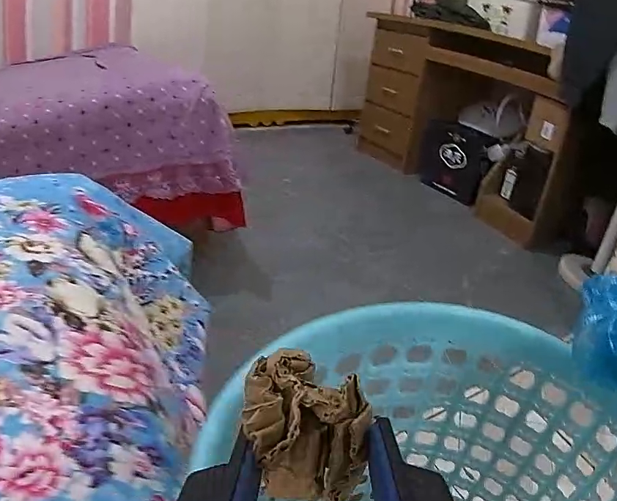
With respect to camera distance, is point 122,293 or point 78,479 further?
point 122,293

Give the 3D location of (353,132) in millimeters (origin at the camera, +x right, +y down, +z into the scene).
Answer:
(261, -699, 2611)

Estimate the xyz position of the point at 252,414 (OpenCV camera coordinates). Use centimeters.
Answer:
(-1.5, 4.2, 11.1)

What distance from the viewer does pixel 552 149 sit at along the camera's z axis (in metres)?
1.369

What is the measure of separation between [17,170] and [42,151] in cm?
6.6

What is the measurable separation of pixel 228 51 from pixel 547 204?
1753 mm

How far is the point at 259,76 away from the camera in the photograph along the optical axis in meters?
2.421

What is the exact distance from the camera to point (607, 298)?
19.0 centimetres

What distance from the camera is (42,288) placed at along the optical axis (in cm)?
24.0

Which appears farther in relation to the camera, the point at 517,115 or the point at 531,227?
the point at 517,115

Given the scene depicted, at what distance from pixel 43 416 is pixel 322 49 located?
2667 millimetres

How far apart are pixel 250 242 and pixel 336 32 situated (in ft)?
5.743

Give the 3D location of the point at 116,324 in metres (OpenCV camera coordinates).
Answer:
(-0.111, 0.040, 0.242)

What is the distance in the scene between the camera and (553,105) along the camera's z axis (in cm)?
132.5

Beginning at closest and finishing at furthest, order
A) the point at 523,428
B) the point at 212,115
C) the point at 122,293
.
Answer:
the point at 523,428 < the point at 122,293 < the point at 212,115

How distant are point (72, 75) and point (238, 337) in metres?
0.906

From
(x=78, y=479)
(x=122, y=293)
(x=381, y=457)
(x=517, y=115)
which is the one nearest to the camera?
(x=381, y=457)

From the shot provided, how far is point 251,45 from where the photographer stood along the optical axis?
7.564 ft

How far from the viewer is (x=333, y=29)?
247.1cm

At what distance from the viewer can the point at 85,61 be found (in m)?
1.466

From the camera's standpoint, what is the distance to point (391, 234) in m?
1.493

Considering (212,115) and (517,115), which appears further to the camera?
(517,115)

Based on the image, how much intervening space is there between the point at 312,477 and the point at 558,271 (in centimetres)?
155.8
